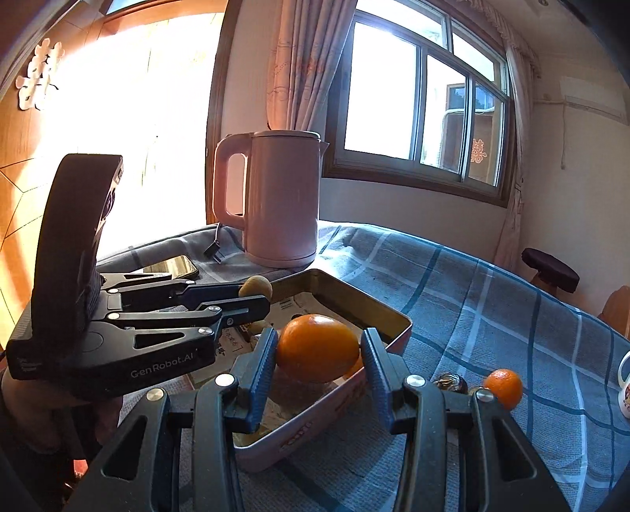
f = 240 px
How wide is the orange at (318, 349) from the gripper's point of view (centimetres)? 3.8 centimeters
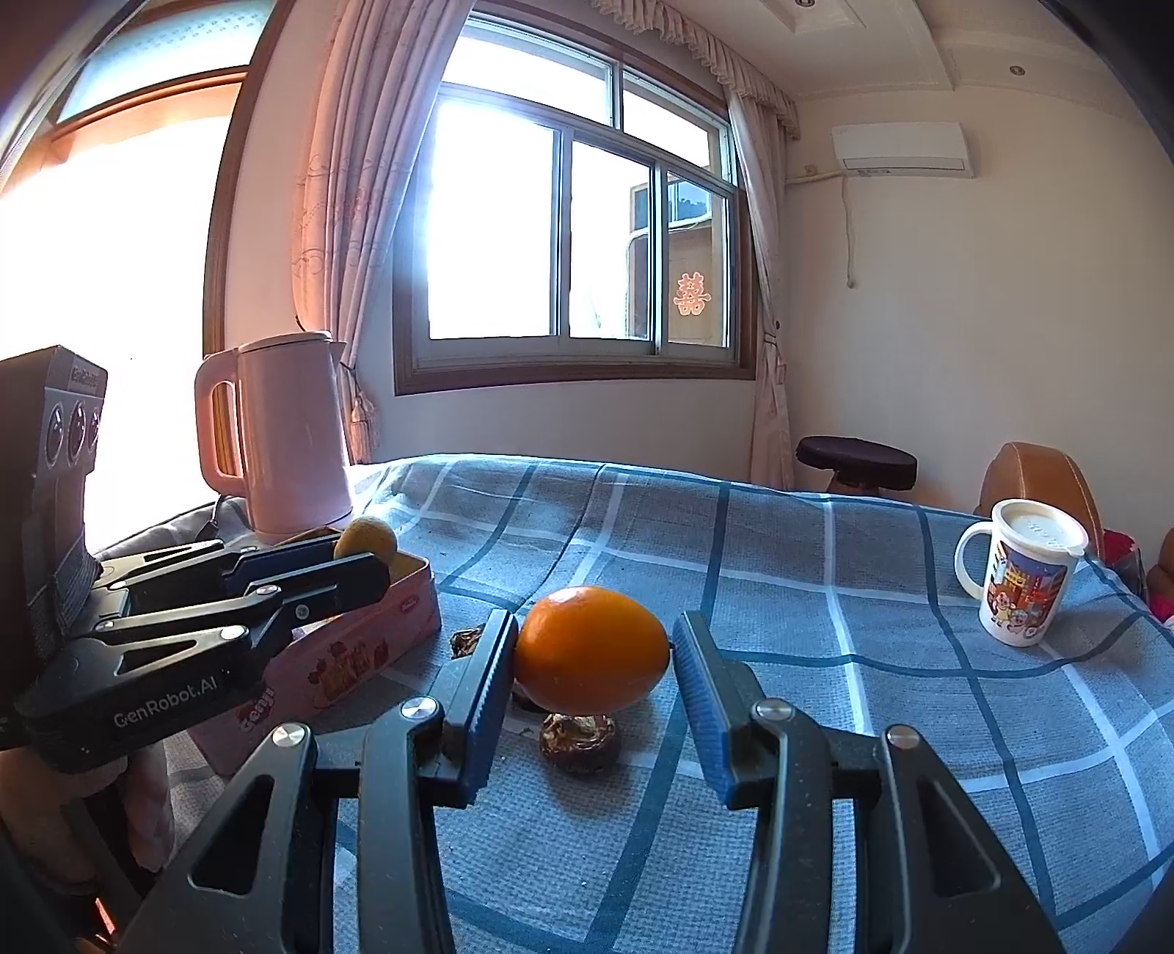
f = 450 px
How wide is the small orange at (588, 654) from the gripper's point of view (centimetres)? 3.9 centimeters
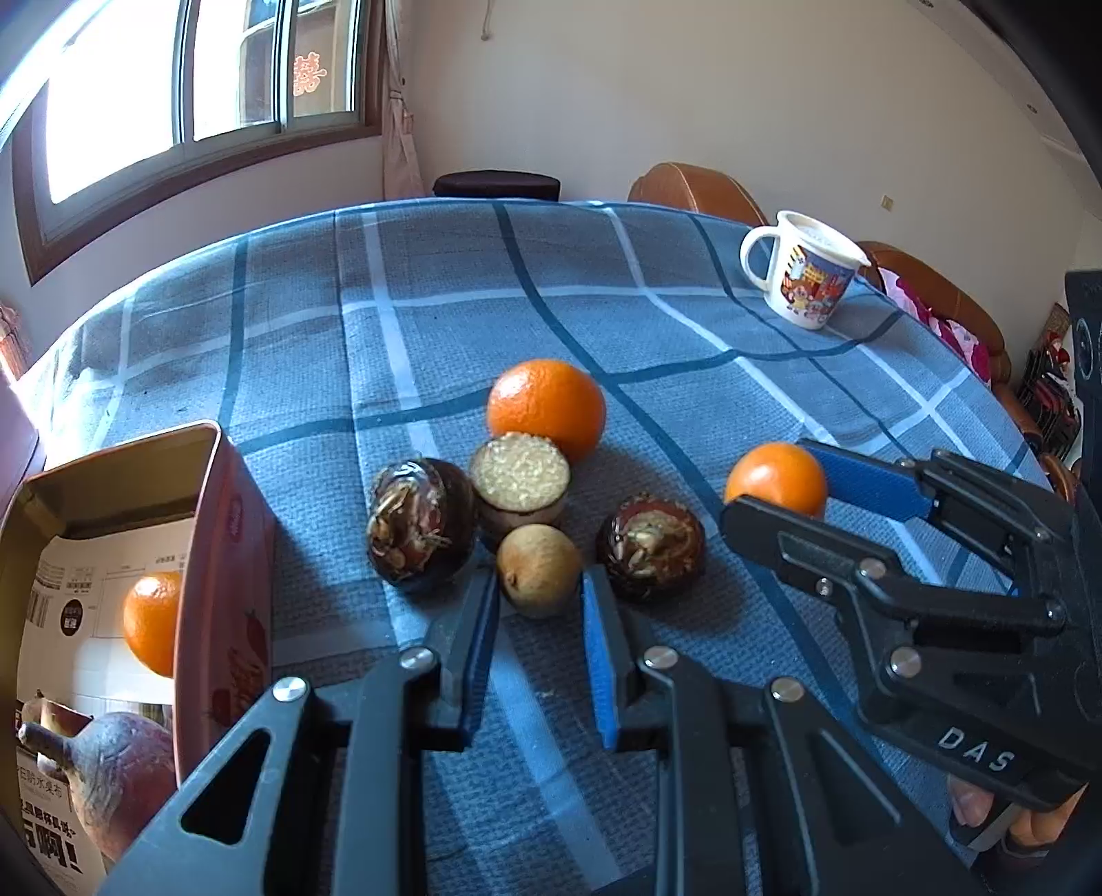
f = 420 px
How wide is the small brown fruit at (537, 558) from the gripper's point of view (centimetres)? 2.4 centimeters
